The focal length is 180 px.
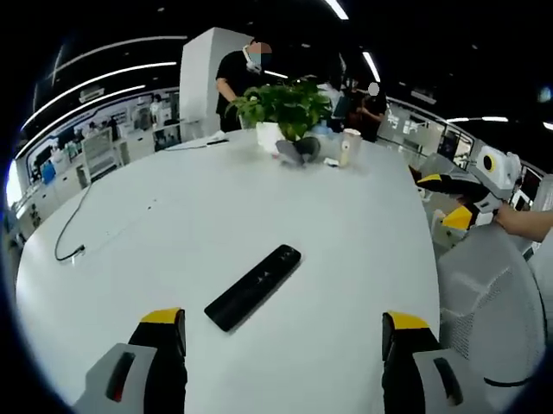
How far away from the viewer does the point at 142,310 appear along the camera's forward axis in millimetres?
160

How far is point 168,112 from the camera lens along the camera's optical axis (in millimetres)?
2078

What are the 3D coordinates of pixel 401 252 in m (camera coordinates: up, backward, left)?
(-0.055, -0.294, -0.214)

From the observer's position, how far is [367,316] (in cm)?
19.4

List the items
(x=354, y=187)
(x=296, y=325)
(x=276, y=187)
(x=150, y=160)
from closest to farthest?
(x=296, y=325) → (x=276, y=187) → (x=354, y=187) → (x=150, y=160)

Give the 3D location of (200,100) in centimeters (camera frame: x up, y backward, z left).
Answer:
(189.0, -211.3, 133.2)

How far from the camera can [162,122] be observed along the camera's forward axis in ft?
6.779

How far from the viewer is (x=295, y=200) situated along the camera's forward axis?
404 mm

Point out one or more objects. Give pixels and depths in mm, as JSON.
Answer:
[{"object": "slim black rectangular remote control", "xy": [253, 285], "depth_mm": 210}, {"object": "round white table", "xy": [346, 232], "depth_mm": 328}]

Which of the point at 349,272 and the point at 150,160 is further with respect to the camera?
the point at 150,160

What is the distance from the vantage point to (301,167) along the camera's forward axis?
0.577 metres

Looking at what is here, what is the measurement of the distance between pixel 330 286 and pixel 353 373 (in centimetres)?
12.2

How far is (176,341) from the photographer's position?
62 millimetres

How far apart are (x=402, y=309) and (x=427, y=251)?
17.8cm

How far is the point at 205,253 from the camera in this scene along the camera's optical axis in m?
0.256

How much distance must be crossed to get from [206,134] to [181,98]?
1.127 meters

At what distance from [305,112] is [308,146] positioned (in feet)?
0.409

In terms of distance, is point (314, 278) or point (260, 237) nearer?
point (314, 278)
